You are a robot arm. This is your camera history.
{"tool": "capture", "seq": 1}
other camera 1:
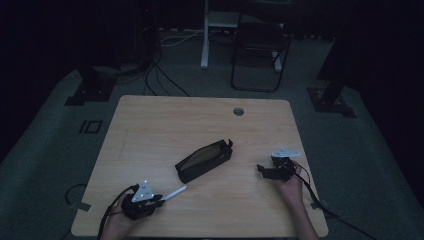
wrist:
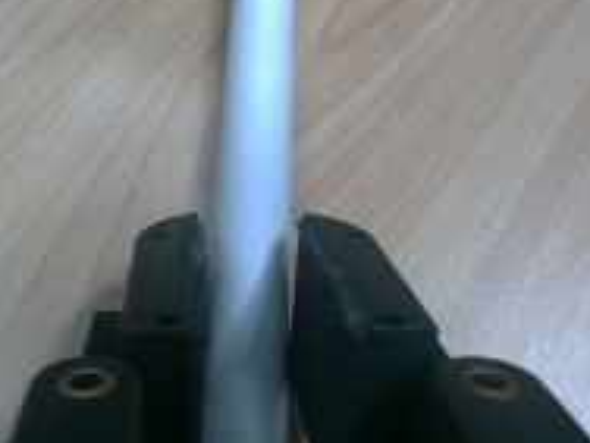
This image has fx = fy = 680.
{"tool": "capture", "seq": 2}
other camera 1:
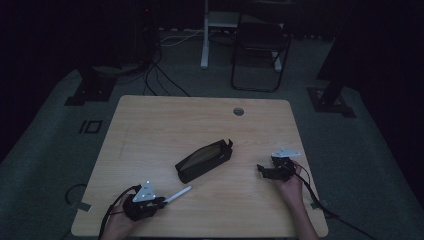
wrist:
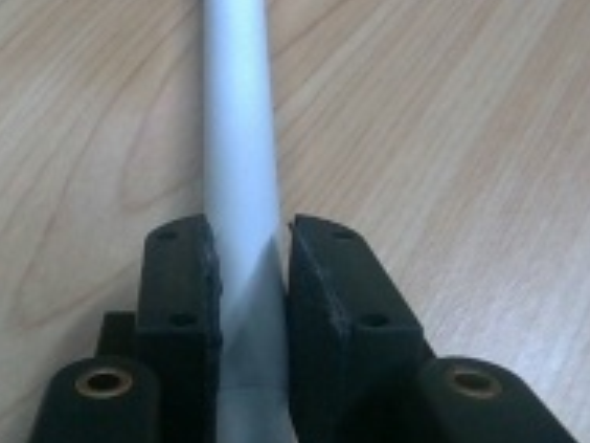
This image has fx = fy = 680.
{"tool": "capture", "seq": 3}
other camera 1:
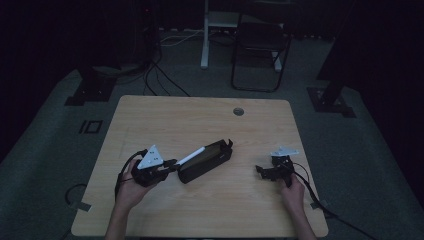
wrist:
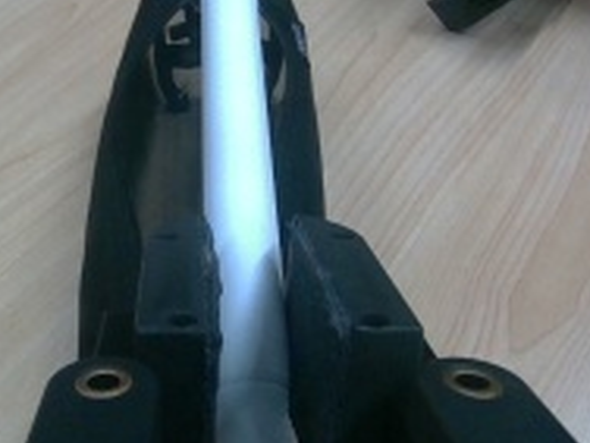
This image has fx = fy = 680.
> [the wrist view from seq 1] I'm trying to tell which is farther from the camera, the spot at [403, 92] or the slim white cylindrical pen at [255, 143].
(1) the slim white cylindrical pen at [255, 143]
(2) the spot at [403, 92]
2
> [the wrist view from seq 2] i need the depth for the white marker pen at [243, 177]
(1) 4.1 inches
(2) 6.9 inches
1
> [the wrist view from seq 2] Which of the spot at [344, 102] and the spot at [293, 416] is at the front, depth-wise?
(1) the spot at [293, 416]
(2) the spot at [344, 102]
1
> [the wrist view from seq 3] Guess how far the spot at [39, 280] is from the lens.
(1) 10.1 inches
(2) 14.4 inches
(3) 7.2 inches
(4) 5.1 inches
1
